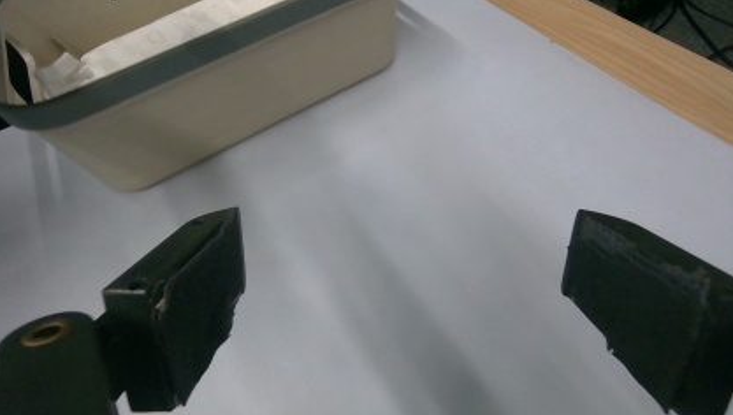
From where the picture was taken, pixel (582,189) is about 23.6 centimetres away.
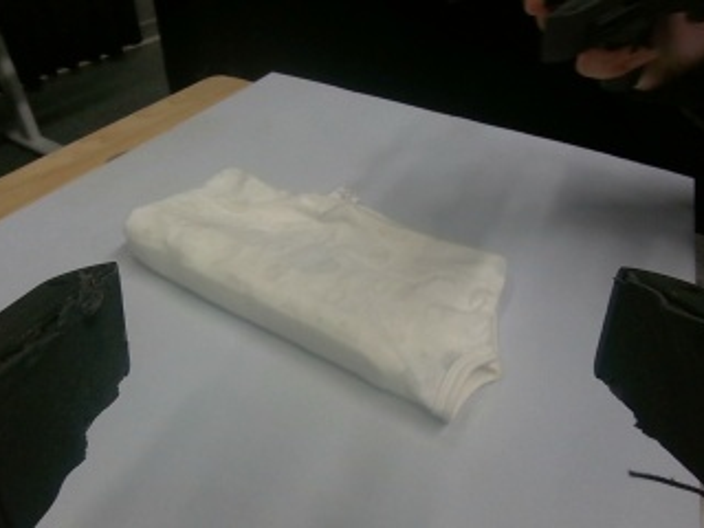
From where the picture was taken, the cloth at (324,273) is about 31.4 centimetres away.
